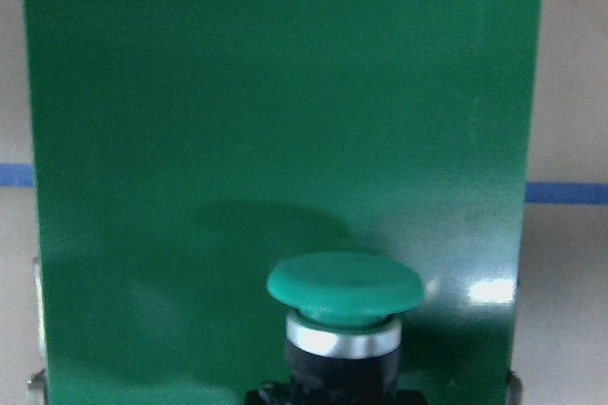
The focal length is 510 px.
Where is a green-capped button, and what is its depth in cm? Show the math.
Location: (346, 291)
Edge pixels: (268, 290), (422, 290)
Size in pixels = 422 - 268 = 154 px
Real size ~ 4.3 cm
Depth = focal length * real size / size in pixels = 510 * 4.3 / 154 = 14.2 cm
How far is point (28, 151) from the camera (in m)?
0.22
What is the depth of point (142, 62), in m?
0.15
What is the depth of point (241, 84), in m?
0.15
